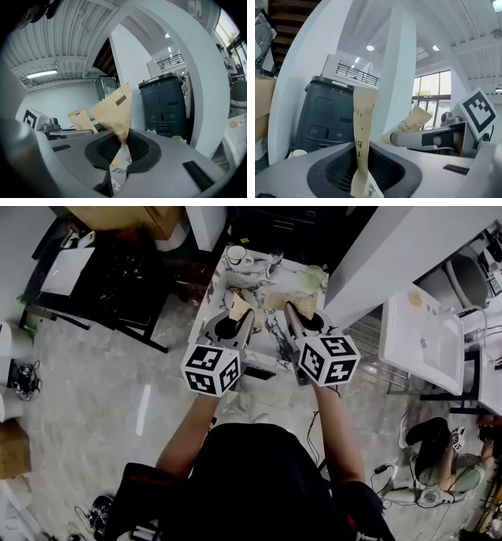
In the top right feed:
Distance of the point at (440, 106) relative to the dark cabinet near (328, 118)?
A. 3.2 meters
B. 6.8 meters
C. 30.6 meters
D. 14.5 meters

B

For the dark cabinet near (328, 118) and the point at (391, 141), which is farther from the camera?
A. the dark cabinet near (328, 118)
B. the point at (391, 141)

A

Estimate, in the real 3D scene, the distance from the point at (398, 28) to the point at (383, 47).
A. 5.6 meters
B. 24.0 meters
C. 11.6 meters
D. 49.8 meters

A

I want to know how far the point at (383, 47) is from the camera.
A. 2.7 meters
B. 11.5 meters
C. 5.6 meters
D. 23.6 meters

C

